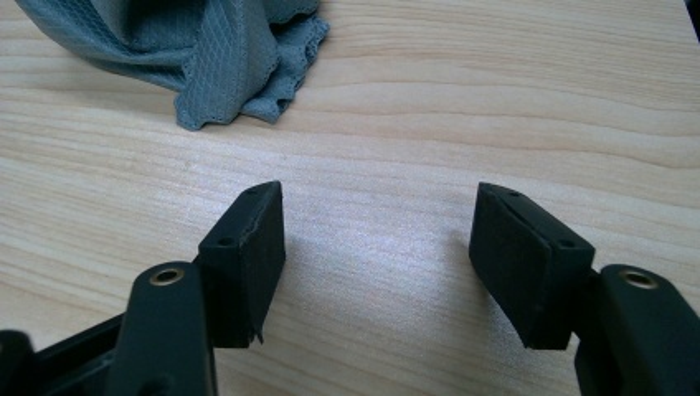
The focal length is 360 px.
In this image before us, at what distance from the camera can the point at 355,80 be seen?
0.143 metres

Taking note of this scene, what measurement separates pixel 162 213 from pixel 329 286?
0.058 m

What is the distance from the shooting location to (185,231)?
11.1 centimetres

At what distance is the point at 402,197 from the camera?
117mm

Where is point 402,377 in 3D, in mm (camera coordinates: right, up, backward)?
(13, -46, -91)

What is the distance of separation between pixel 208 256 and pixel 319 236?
0.157ft

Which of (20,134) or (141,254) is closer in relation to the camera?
(141,254)

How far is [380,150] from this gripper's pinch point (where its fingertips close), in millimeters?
27

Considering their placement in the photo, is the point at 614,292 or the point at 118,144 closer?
the point at 614,292

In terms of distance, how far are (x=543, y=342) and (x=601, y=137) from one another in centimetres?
9.5

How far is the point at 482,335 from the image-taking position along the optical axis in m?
0.096

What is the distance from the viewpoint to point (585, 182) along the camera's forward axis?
12.0 cm

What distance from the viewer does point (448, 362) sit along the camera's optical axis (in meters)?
0.093

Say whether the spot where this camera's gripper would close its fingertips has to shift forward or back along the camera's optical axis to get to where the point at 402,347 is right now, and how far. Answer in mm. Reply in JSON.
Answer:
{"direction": "back", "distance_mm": 18}

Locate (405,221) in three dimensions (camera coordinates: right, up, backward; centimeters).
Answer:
(1.7, -0.8, -11.3)

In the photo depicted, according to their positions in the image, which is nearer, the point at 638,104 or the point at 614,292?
the point at 614,292

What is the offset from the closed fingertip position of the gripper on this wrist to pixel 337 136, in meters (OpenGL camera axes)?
(-0.013, 0.029, -0.017)

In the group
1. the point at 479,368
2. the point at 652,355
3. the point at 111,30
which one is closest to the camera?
the point at 652,355

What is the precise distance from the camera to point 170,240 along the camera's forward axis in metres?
0.109

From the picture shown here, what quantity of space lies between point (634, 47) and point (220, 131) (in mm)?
177

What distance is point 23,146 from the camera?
12.6 cm

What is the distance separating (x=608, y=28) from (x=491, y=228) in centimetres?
14.1

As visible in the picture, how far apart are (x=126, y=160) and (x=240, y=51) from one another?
0.055 meters

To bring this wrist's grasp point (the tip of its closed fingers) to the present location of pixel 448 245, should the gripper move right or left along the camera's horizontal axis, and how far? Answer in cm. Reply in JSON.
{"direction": "right", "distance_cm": 2.1}

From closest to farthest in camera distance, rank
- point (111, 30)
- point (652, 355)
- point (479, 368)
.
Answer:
point (652, 355), point (479, 368), point (111, 30)

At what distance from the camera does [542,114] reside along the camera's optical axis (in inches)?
5.30

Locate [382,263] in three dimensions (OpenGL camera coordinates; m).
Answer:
(0.010, -0.019, -0.106)
